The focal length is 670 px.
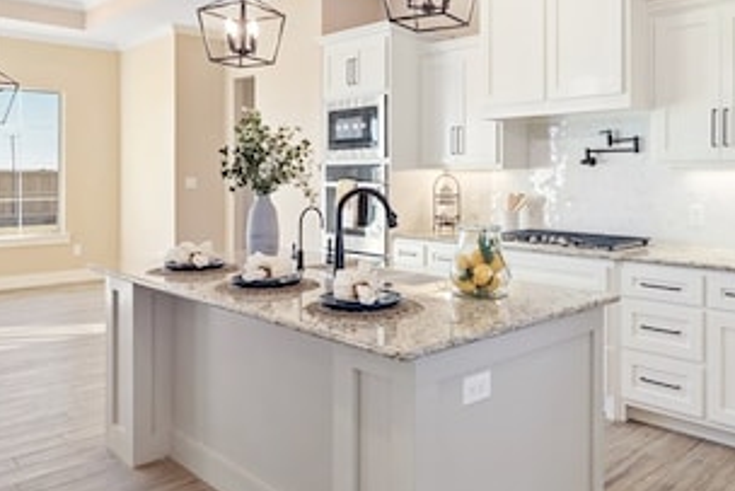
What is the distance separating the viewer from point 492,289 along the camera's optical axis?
2.36m

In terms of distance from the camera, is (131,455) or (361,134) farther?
(361,134)

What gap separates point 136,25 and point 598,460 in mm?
6710

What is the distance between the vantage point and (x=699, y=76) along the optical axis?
3464mm

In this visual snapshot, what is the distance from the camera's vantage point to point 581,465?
2.49 m

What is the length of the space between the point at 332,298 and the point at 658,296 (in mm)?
2006

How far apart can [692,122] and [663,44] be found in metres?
0.48

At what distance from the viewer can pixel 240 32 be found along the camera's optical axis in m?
3.21

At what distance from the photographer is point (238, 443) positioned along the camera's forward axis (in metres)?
3.03

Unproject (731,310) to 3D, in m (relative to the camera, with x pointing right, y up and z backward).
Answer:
(1.78, -0.31, -3.20)

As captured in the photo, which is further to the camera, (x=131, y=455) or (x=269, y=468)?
(x=131, y=455)

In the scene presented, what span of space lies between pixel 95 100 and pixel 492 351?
25.4 ft

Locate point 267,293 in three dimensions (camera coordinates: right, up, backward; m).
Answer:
(-0.37, -0.17, -2.64)

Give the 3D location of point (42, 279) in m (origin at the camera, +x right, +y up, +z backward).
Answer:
(-3.80, -0.34, -8.31)

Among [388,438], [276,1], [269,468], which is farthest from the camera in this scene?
[276,1]

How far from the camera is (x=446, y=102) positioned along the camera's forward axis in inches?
194

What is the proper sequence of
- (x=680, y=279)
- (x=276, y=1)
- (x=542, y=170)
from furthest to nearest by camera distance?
1. (x=276, y=1)
2. (x=542, y=170)
3. (x=680, y=279)

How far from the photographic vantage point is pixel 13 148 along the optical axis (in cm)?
808

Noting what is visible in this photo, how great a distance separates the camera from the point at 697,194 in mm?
3826

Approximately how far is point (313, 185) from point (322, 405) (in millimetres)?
3559

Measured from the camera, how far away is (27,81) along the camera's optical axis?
313 inches

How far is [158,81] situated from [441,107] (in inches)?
165

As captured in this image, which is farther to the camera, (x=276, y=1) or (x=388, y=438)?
(x=276, y=1)
